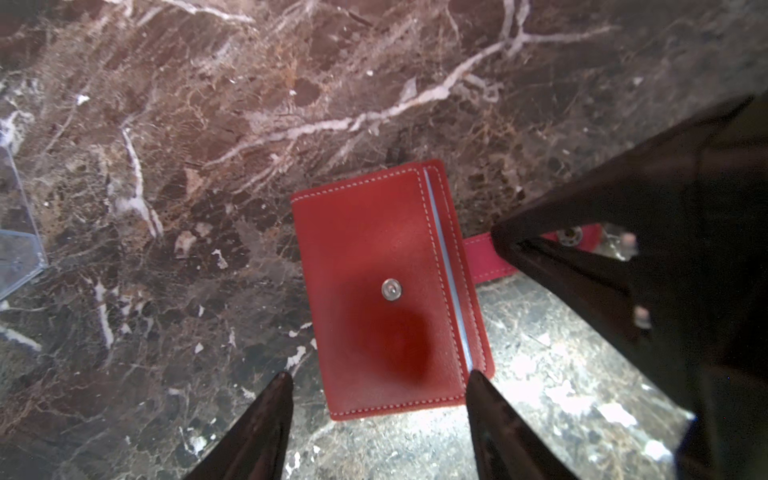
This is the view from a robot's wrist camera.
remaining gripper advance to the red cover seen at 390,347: 2.6 centimeters
